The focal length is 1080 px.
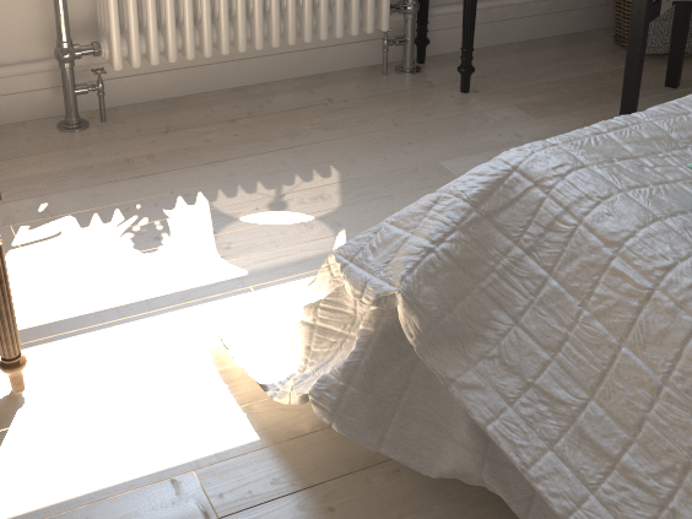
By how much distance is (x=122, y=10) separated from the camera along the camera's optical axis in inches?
108

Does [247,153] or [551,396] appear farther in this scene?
[247,153]

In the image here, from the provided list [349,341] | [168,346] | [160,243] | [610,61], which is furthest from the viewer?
[610,61]

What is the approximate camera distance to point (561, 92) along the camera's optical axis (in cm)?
305

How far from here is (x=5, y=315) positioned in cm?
180

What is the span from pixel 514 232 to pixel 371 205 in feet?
3.15

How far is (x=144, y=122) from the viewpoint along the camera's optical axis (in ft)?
9.33

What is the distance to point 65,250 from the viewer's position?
7.47 ft

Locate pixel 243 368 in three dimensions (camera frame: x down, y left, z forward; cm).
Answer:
(18, 17, 184)

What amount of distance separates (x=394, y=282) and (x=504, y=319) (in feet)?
0.54

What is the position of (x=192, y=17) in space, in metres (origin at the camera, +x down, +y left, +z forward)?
(-0.62, 0.39, 2.74)

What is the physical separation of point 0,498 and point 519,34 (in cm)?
230

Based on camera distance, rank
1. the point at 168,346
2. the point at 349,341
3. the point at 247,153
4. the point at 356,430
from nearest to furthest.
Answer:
the point at 356,430 → the point at 349,341 → the point at 168,346 → the point at 247,153

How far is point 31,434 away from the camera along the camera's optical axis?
179 cm

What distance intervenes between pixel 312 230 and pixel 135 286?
41 centimetres

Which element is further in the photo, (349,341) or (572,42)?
(572,42)

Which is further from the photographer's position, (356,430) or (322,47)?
(322,47)

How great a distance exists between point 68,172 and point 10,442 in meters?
0.96

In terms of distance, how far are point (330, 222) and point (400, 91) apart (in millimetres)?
792

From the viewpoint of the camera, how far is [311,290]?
183cm

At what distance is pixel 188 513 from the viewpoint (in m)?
1.64

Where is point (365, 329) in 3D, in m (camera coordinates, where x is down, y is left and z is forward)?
(0.10, -0.03, 1.61)

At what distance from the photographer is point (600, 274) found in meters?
1.37
